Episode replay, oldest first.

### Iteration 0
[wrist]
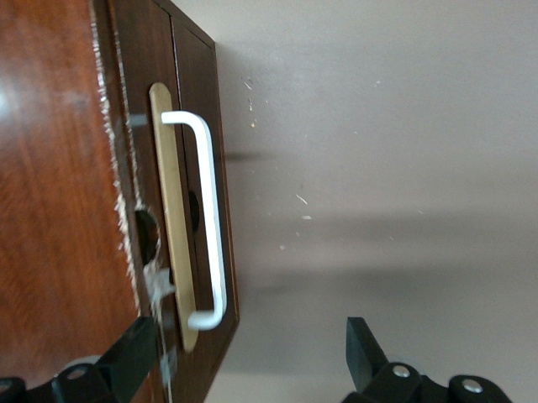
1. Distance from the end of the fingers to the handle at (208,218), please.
9.2 centimetres

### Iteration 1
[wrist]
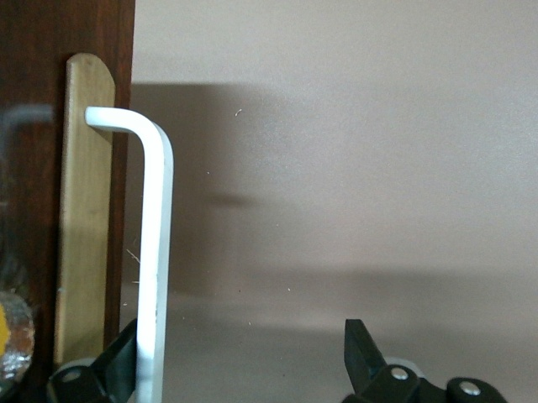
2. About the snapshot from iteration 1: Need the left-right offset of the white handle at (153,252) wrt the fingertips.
left: 3.4 centimetres
